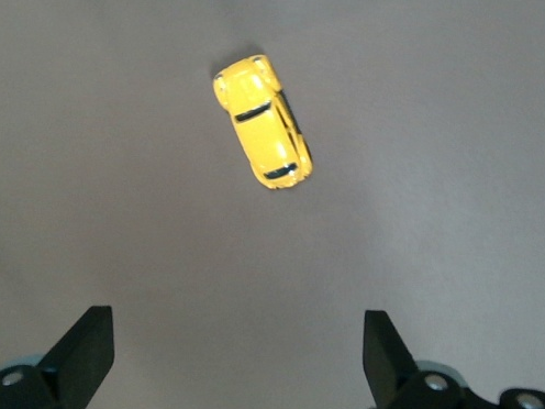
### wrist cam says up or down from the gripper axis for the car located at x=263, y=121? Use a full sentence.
Judging by the wrist camera, the tool tip reaches alignment with the car located at x=263, y=121 by moving up.

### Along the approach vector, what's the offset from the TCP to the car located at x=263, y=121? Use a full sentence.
The axial distance from the jaws to the car located at x=263, y=121 is 16 centimeters.

